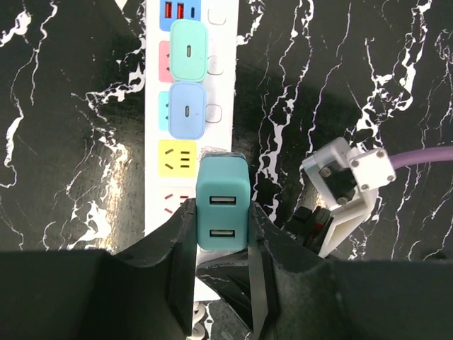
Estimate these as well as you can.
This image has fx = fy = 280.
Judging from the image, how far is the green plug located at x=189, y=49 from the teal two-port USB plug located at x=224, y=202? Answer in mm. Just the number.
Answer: 125
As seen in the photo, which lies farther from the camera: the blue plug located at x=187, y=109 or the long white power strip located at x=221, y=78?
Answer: long white power strip
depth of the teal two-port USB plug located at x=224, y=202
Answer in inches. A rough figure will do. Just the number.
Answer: 5
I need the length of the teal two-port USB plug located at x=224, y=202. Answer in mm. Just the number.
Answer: 52
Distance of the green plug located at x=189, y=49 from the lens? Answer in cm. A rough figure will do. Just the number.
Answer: 20
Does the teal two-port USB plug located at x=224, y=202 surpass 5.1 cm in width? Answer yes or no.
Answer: No.
